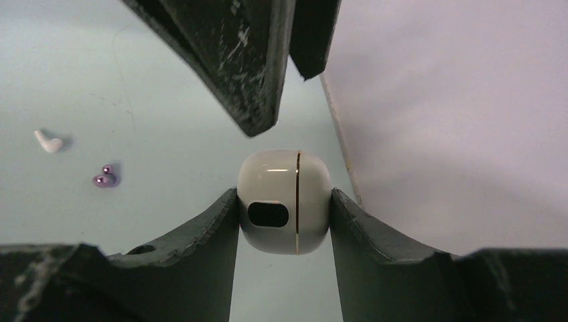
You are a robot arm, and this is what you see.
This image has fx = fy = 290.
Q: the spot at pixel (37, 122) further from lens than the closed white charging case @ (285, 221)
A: yes
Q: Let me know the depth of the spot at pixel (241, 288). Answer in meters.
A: The depth is 0.415 meters.
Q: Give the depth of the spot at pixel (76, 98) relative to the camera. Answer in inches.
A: Looks like 14.1 inches.
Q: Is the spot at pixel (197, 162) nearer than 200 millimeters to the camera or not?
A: no
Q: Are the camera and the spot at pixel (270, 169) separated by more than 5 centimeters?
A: yes
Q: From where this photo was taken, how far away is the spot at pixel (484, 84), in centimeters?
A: Around 42.8 centimeters.
